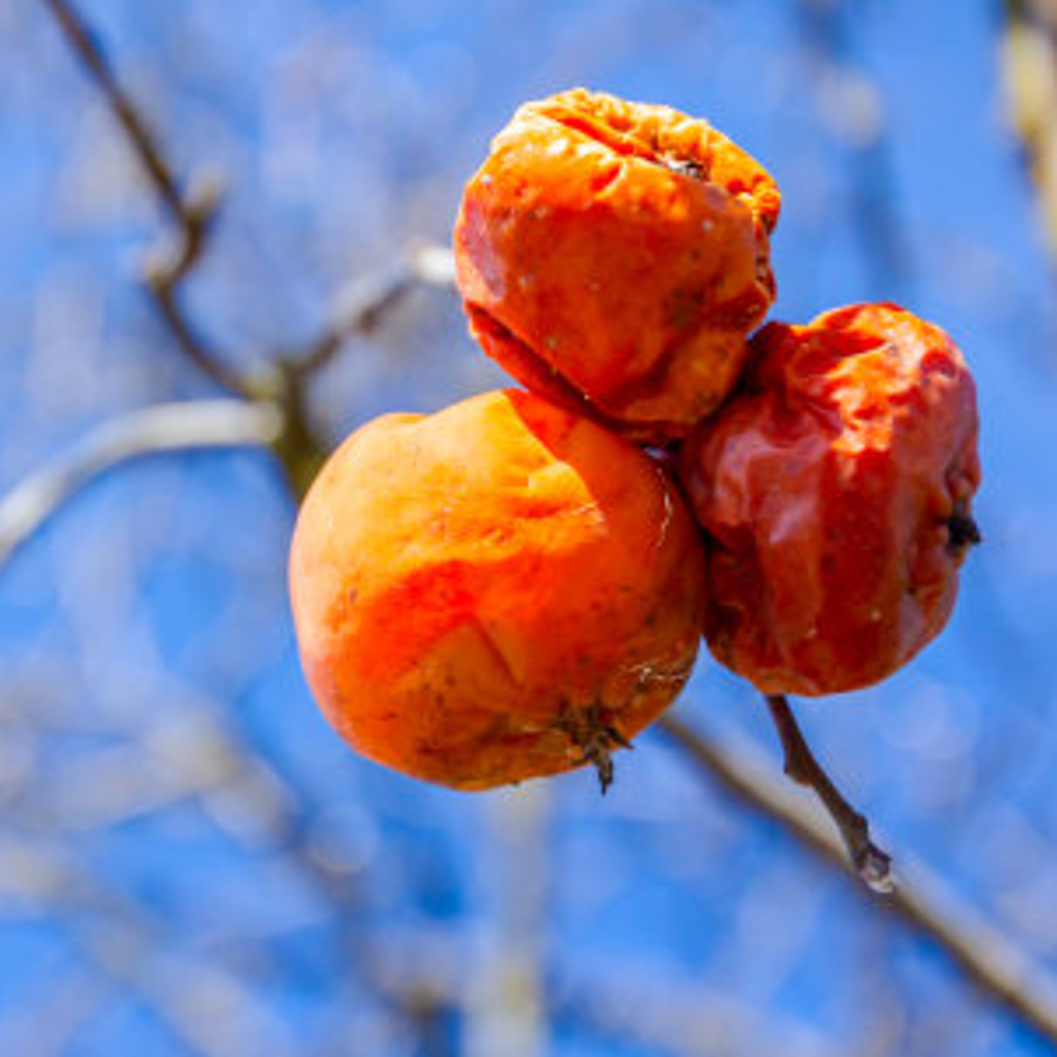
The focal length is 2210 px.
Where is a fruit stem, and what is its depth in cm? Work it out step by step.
Location: (831, 799)
Endpoints: (768, 694), (890, 890)
Span in pixels = √((890 - 768)² + (890 - 694)²) = 231 px
Physical span ≈ 3.0 cm
Depth = focal length · physical span / span in pixels = 2210 · 3.0 / 231 = 28.7 cm
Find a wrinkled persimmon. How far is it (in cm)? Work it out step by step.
Location: (495, 589)
Endpoints: (292, 596), (701, 586)
Span in pixels = √((701 - 292)² + (596 - 586)²) = 409 px
Physical span ≈ 5.7 cm
Depth = focal length · physical span / span in pixels = 2210 · 5.7 / 409 = 30.8 cm
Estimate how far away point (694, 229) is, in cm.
30.9
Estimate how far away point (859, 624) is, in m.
0.30
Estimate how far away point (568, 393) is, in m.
0.32
